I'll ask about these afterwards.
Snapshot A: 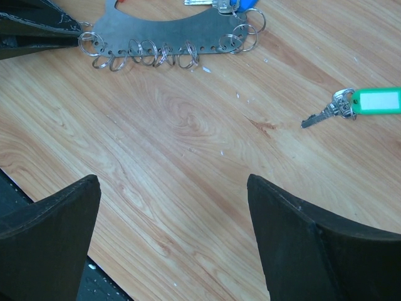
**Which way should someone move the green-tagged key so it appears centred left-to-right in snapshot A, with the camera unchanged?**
left

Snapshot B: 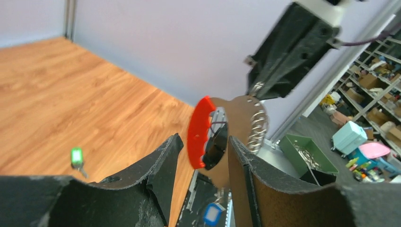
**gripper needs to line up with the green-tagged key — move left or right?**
left

